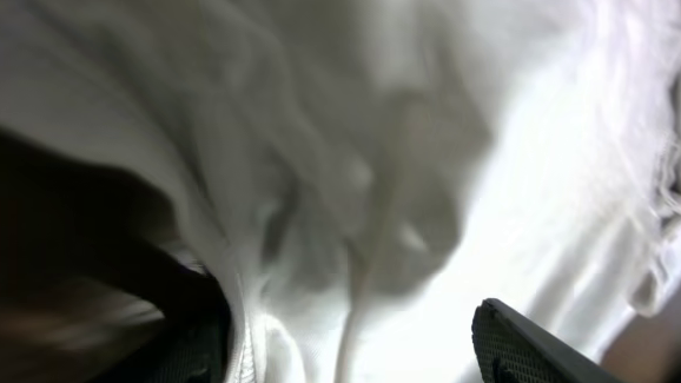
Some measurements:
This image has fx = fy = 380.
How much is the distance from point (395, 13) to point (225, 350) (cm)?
Close to 10 cm.
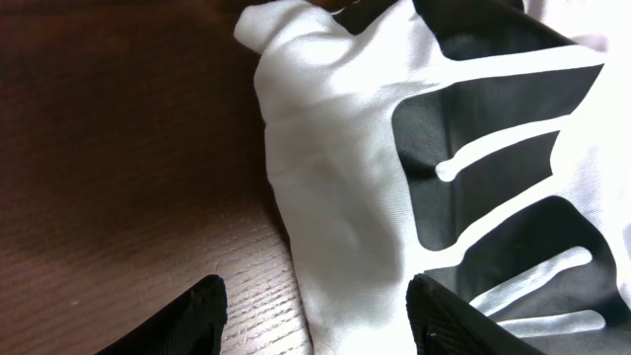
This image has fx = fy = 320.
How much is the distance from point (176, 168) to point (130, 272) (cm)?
Close to 5 cm.
